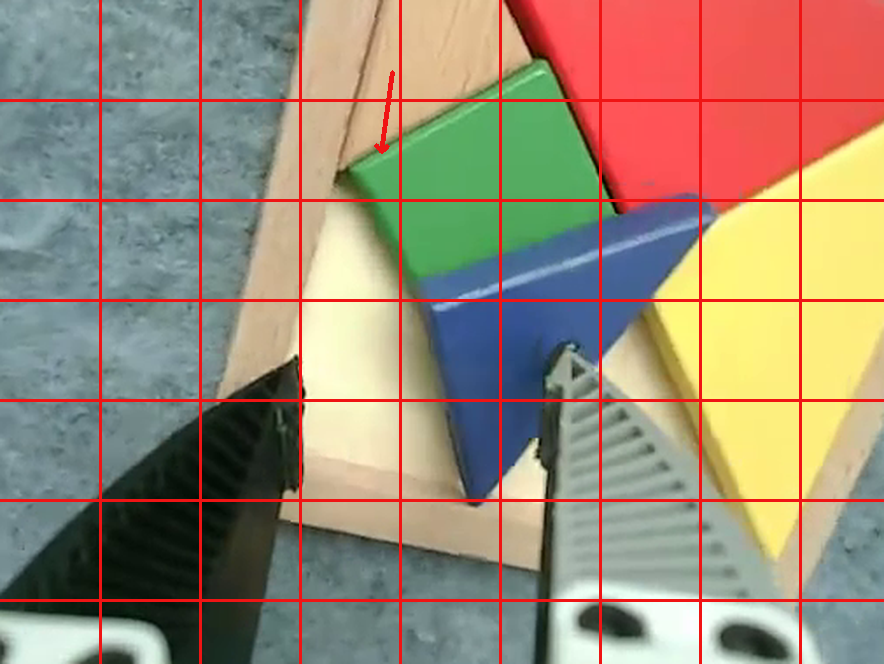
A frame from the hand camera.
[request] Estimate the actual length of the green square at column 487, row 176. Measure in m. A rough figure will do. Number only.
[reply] 0.04
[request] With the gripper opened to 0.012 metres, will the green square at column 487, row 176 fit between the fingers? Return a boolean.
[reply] False
